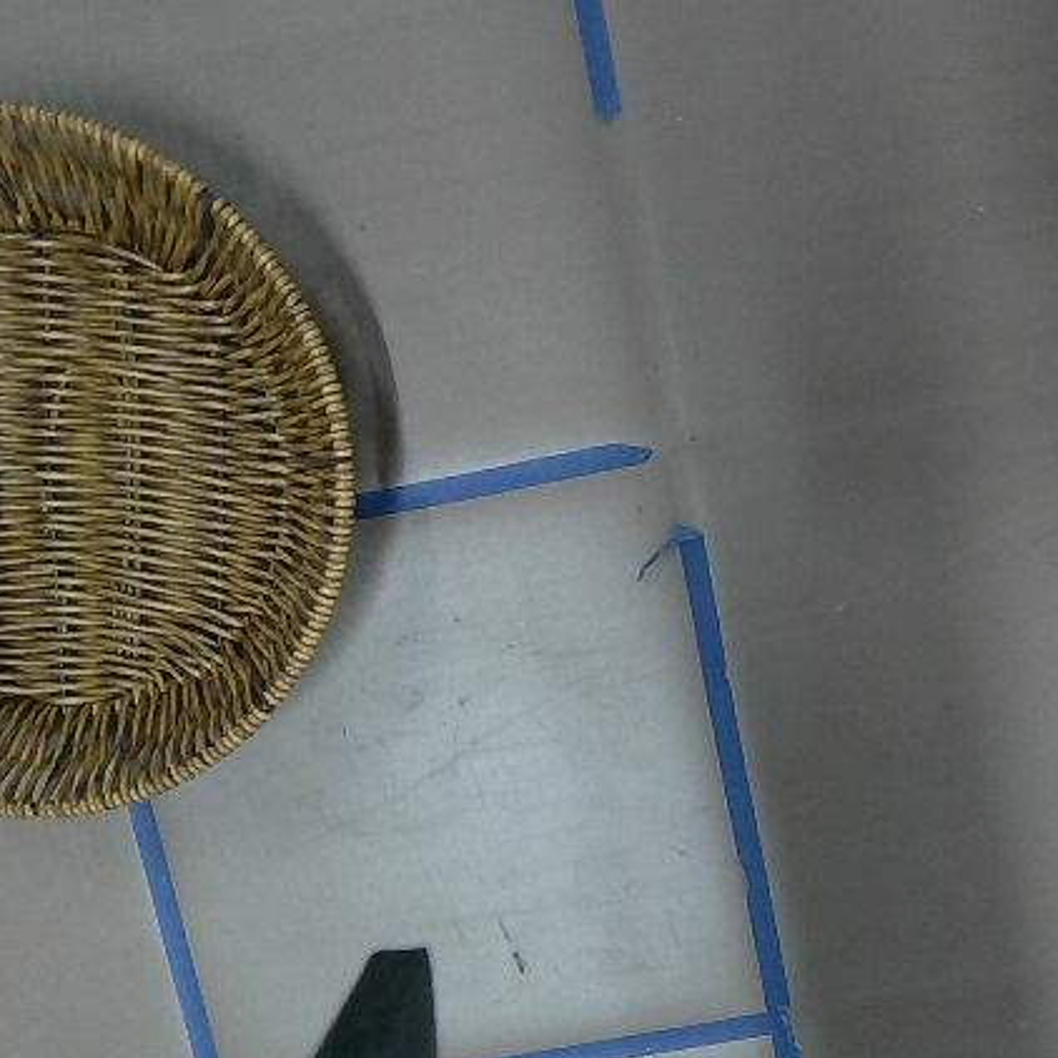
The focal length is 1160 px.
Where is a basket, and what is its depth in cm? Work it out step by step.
Location: (86, 332)
Endpoints: (106, 129), (106, 808)
Span in pixels = 808 - 129 = 679 px
Real span: about 23.9 cm
Distance from the camera = focal length * real span / span in pixels = 1160 * 23.9 / 679 = 40.8 cm
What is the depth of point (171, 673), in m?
0.453
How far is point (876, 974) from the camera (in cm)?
46.9
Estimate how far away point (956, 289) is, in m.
0.432
